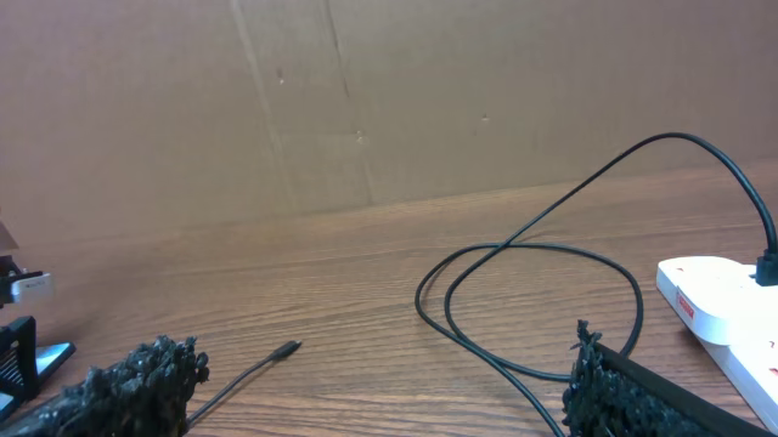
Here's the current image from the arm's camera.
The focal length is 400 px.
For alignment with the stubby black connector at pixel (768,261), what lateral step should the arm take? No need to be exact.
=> Should be 10 in right.
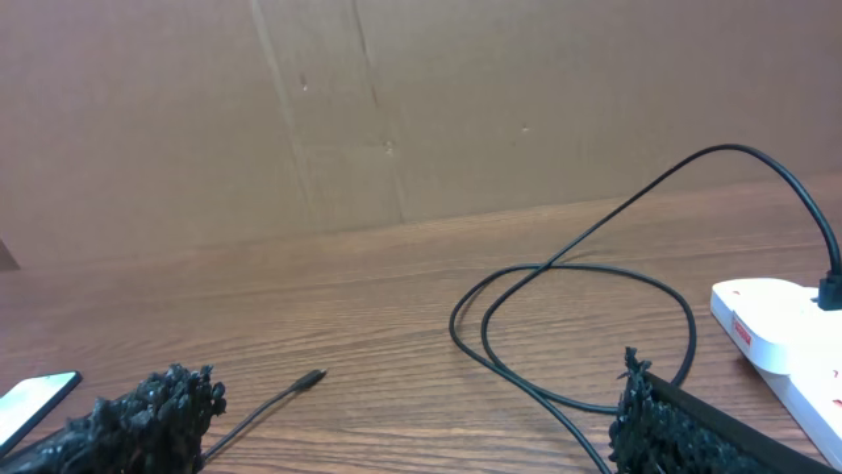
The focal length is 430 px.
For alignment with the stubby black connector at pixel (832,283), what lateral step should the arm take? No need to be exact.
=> Should be 10 in right.
